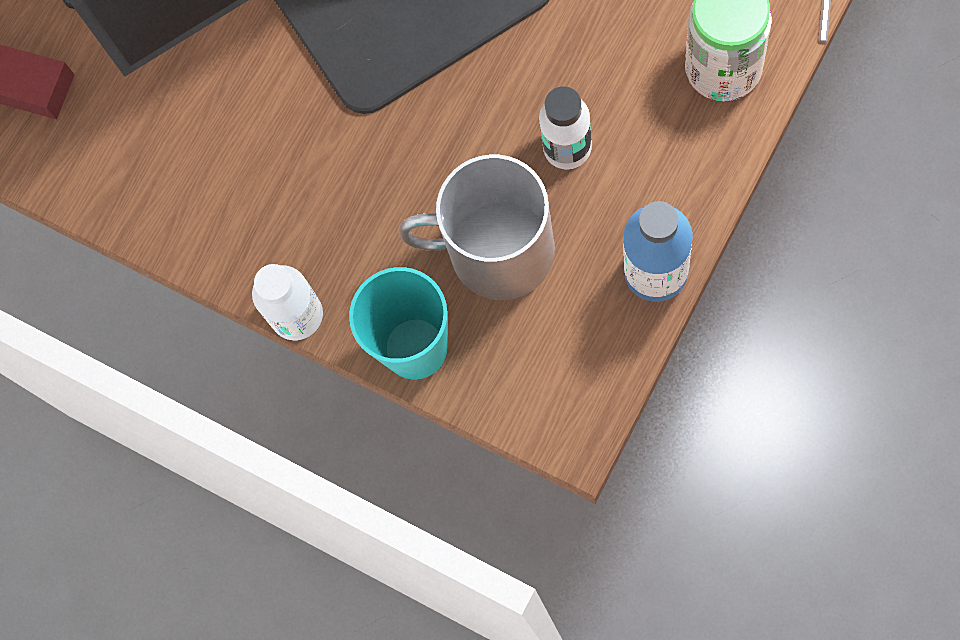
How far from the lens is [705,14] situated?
1.355m

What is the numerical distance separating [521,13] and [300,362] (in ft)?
2.781

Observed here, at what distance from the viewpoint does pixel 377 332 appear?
4.578 ft

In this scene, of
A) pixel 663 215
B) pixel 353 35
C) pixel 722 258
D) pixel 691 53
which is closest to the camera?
pixel 663 215

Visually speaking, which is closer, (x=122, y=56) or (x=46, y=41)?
(x=122, y=56)

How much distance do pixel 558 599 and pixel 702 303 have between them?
0.428m

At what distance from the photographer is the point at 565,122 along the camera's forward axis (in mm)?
1368

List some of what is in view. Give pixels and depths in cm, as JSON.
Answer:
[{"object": "mug", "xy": [491, 226], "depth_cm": 144.6}, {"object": "bottle", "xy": [287, 301], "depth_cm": 136.0}]

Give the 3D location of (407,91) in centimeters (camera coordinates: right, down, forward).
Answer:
(-6.4, -20.2, 148.4)

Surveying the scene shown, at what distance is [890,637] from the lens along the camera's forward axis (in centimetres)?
206.4

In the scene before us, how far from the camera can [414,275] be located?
133.3 centimetres

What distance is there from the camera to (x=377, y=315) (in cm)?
138.3

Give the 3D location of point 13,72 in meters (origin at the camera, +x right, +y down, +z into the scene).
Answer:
(-0.416, -0.221, 1.496)

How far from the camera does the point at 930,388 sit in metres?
2.138

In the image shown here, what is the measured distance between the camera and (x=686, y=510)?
212.6 cm

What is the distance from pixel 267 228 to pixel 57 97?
0.228 m

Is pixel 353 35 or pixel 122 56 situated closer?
pixel 122 56

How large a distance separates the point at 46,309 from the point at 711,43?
121.5 cm
